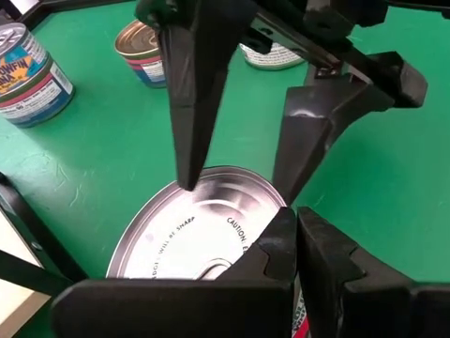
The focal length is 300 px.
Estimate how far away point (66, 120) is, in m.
0.328
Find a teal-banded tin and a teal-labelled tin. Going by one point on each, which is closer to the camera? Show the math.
Teal-banded tin: at (37, 99), depth: about 31.6 cm
Teal-labelled tin: at (2, 55), depth: about 28.3 cm
Compare the depths: 28.3 < 31.6
Answer: teal-labelled tin
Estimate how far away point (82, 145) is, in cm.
29.6
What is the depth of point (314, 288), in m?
0.071
